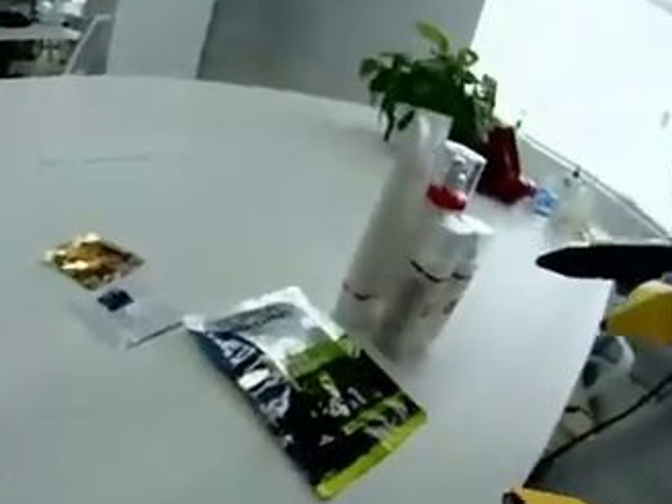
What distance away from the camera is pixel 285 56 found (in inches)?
121.94

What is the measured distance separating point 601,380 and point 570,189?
630 millimetres

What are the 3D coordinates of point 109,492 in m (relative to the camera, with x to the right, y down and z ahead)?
(-0.108, 0.119, 0.169)

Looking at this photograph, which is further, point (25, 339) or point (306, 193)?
point (306, 193)

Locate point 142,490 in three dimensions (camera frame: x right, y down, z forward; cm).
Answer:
(-9.4, 12.0, 17.9)

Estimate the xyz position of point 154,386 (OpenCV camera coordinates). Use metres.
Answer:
(-0.109, 0.082, 0.240)

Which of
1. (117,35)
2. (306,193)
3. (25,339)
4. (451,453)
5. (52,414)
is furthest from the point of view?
(117,35)

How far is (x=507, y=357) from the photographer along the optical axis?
42.6 cm

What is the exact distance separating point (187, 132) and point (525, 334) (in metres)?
0.611

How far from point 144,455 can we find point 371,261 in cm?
21.8

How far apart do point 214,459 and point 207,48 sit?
12.844 ft

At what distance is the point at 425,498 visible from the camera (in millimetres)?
240

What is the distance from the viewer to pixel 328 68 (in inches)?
115.08

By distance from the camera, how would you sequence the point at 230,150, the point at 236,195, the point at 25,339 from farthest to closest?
1. the point at 230,150
2. the point at 236,195
3. the point at 25,339

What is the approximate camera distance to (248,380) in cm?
27.1

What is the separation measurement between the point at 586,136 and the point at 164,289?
2459 mm

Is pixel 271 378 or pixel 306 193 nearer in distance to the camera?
pixel 271 378

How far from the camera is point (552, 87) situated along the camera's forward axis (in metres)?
2.139

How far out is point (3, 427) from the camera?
0.553 feet

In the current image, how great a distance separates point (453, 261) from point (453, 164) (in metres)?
0.083

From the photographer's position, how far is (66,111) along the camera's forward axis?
63.9 cm

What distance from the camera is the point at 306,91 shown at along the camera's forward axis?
307.6 centimetres

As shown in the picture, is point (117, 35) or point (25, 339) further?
point (117, 35)
